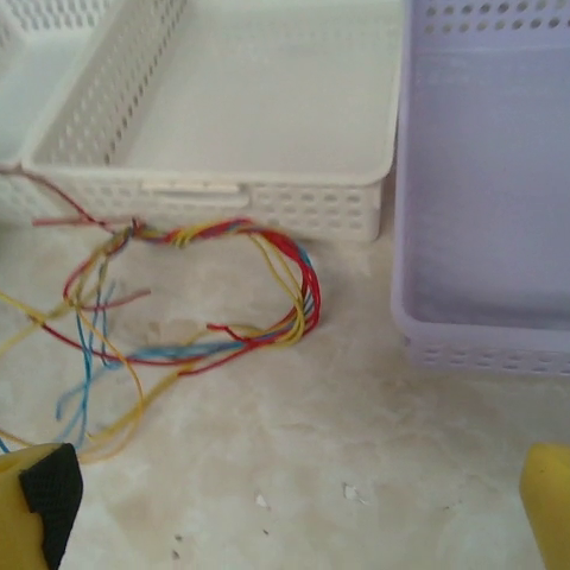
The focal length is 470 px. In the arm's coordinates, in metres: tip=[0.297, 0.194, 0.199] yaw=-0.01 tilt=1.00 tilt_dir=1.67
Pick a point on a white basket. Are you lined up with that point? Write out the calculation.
White basket: at (207, 107)
Going straight down, the gripper lands at: (356, 532)
Gap right in the image ≈ -0.117 m
Gap up in the image ≈ 0.361 m
Image right, in the arm's axes = (cos(yaw), sin(yaw)) = (cos(-0.01), sin(-0.01)) = (1.000, -0.010)
Image up, in the arm's axes = (-sin(yaw), cos(yaw)) = (0.010, 1.000)
Move = gap right * image right + gap up * image up = -0.117 * (1.000, -0.010) + 0.361 * (0.010, 1.000) = (-0.113, 0.362) m
Target = tip + move = (0.297, 0.194) + (-0.113, 0.362) = (0.184, 0.556) m
Distance to move = sqrt((-0.113)^2 + 0.362^2) = 0.379 m
Lined up (within 0.02 m)? 0.379 >= 0.02, so no
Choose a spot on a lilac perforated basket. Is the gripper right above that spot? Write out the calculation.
Lilac perforated basket: at (537, 195)
Going straight down, the gripper lands at: (356, 532)
Gap right in the image ≈ 0.147 m
Gap up in the image ≈ 0.216 m
Image right, in the arm's axes = (cos(yaw), sin(yaw)) = (cos(-0.01), sin(-0.01)) = (1.000, -0.010)
Image up, in the arm's axes = (-sin(yaw), cos(yaw)) = (0.010, 1.000)
Move = gap right * image right + gap up * image up = 0.147 * (1.000, -0.010) + 0.216 * (0.010, 1.000) = (0.149, 0.215) m
Target = tip + move = (0.297, 0.194) + (0.149, 0.215) = (0.446, 0.409) m
Distance to move = sqrt(0.149^2 + 0.215^2) = 0.262 m
Lined up (within 0.02 m)? 0.262 >= 0.02, so no
